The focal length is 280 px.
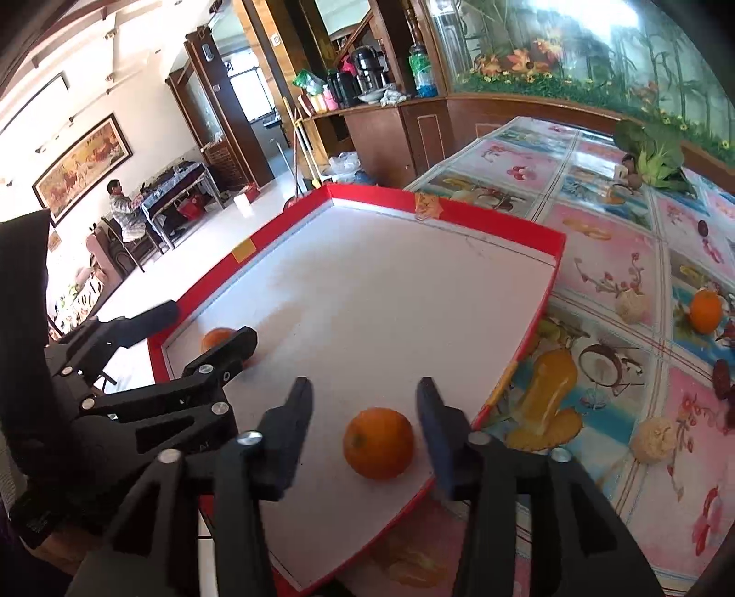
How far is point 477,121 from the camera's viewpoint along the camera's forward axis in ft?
3.317

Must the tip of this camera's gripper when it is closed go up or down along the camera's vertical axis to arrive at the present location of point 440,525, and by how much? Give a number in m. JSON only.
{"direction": "down", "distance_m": 0.059}

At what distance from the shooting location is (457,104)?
39.58 inches

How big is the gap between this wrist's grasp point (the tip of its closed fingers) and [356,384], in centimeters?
2.0

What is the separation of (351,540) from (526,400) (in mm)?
110

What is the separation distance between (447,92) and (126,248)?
356.4 cm

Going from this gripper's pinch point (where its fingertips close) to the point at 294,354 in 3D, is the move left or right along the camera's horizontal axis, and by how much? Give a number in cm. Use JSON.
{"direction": "left", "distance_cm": 4.5}

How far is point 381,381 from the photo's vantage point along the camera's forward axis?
146 millimetres

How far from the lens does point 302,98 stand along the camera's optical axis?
1411 mm

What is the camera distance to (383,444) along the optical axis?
0.100m

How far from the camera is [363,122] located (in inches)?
49.92

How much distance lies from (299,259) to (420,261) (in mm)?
109

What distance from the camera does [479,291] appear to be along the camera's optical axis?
0.171m

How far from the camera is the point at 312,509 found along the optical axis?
0.107 metres

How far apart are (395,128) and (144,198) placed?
9.820 feet

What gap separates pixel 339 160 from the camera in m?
1.664

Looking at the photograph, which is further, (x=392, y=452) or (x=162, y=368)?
(x=162, y=368)

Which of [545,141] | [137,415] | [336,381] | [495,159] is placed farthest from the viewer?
[545,141]

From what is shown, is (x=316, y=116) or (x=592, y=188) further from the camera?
(x=316, y=116)

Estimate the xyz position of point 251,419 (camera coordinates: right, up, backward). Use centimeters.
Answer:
(-6.6, -6.4, -14.8)

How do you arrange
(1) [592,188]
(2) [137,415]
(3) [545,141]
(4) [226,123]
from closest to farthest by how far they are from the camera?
(2) [137,415] → (1) [592,188] → (3) [545,141] → (4) [226,123]

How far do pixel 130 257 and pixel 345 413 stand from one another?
4083mm

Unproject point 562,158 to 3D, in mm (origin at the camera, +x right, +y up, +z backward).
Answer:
(291, 224, -294)

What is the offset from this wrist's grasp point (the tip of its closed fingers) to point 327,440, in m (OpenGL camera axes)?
(-0.020, -0.028, -0.001)

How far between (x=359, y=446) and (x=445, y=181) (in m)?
0.291

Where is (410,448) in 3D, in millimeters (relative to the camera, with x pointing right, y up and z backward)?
(19, -56, -104)

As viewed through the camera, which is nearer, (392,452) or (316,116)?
(392,452)
